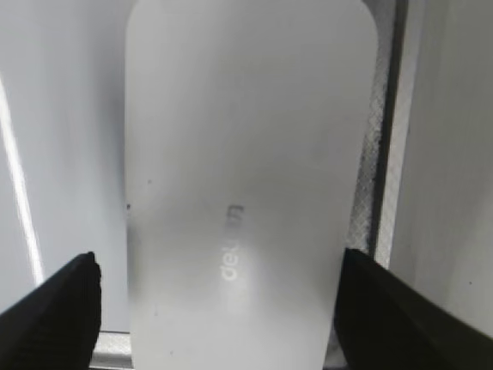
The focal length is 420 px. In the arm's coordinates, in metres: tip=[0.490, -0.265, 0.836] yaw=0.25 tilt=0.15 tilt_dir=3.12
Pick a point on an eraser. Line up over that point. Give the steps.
Eraser: pixel (243, 197)
Where the gripper would land: (216, 278)
Offset right in the picture: about 0.008 m
Offset up in the picture: about 0.027 m
Picture right, in the arm's axes = (cos(yaw), sin(yaw)) = (cos(0.25), sin(0.25)) = (0.969, 0.247)
Picture up, in the arm's axes = (-sin(yaw), cos(yaw)) = (-0.247, 0.969)
Move = offset right * picture right + offset up * picture up = 0.008 * (0.969, 0.247) + 0.027 * (-0.247, 0.969) = (0.001, 0.028) m
Goal = tip + move = (0.490, -0.265) + (0.001, 0.028) = (0.491, -0.237) m
Length of the move = sqrt(0.001^2 + 0.028^2) = 0.028 m
Lined up before the move (within 0.02 m)? 0.028 >= 0.02, so no
